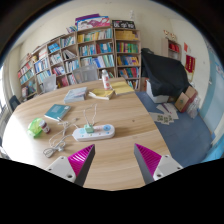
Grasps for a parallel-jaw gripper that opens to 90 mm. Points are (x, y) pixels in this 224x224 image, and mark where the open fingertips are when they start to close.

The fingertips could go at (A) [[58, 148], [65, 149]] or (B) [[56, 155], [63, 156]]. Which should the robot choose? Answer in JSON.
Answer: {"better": "A", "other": "misses"}

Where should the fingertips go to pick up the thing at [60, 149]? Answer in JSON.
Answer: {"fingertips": [[58, 151], [65, 152]]}

